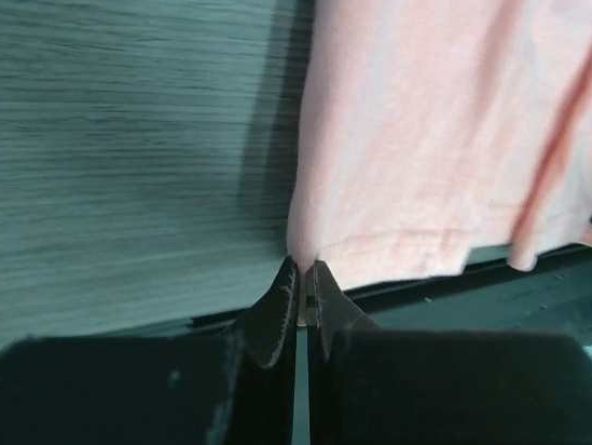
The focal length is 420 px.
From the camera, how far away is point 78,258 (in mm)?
129

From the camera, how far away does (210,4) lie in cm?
11.0

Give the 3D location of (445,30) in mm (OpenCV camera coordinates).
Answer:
(51, -65, 140)

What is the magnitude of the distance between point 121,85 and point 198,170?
0.106 ft

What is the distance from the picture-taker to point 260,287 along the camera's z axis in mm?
167

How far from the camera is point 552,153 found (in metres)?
0.20

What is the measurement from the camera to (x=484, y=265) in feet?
0.77

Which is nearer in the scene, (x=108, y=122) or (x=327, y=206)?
(x=108, y=122)

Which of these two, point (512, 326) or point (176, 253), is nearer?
point (176, 253)

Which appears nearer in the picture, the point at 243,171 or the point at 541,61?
the point at 243,171

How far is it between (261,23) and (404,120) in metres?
0.06

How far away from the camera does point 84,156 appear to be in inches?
4.55

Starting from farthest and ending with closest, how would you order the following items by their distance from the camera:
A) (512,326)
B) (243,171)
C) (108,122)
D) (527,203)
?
(512,326), (527,203), (243,171), (108,122)

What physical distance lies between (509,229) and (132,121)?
0.606 ft

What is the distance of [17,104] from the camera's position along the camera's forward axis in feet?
0.34

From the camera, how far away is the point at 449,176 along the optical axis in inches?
6.73

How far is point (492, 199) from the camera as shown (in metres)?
0.19

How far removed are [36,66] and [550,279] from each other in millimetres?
296

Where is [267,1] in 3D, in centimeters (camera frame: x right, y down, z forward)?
(-0.8, -6.0, 11.5)

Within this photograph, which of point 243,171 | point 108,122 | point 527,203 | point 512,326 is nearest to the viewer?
point 108,122

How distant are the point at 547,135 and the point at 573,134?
0.50 inches

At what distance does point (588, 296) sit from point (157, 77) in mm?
345

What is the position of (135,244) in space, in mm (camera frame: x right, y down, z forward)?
(-50, 7, 135)
